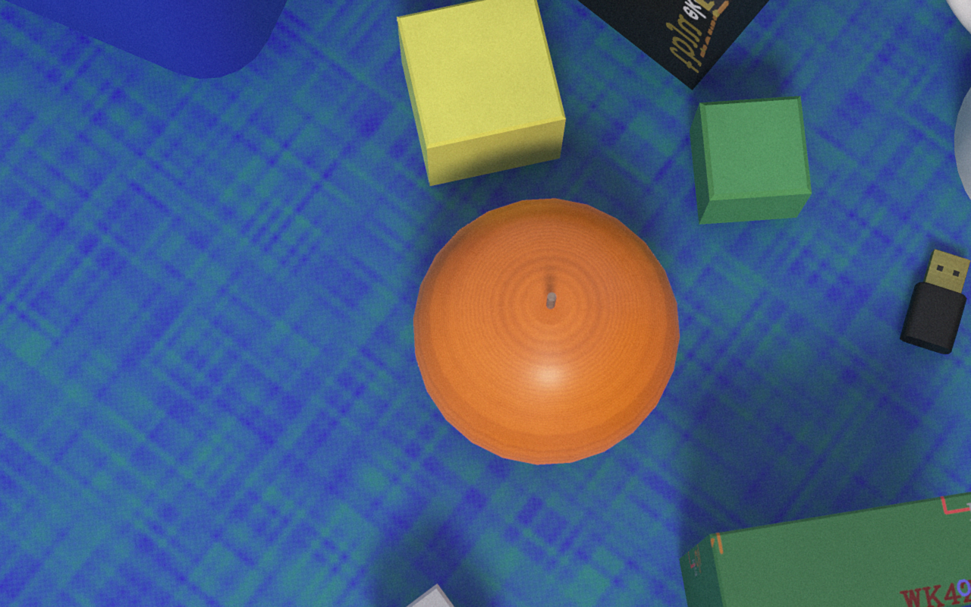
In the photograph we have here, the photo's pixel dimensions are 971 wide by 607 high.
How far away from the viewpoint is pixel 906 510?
51.6cm

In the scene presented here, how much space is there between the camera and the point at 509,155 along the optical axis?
0.60m

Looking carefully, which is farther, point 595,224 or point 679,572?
point 679,572

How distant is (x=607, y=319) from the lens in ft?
1.76

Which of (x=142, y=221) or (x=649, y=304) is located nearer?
(x=649, y=304)

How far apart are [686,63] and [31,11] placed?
215mm

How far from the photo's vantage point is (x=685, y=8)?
57.2 centimetres

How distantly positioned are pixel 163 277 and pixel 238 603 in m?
0.11

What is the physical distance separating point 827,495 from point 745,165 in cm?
10.6

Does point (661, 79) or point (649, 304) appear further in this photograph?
point (661, 79)

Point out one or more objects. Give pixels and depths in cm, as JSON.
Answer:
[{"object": "cube", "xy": [749, 159], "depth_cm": 58.8}]

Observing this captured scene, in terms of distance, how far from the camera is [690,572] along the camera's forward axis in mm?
568

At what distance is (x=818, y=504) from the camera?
596 mm

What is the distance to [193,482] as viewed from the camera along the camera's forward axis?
597 mm

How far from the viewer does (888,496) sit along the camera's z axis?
1.959 feet

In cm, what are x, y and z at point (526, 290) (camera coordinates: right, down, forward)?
(1.2, -0.4, 53.6)

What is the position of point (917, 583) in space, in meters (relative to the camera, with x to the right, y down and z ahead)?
(0.115, 0.075, 0.511)
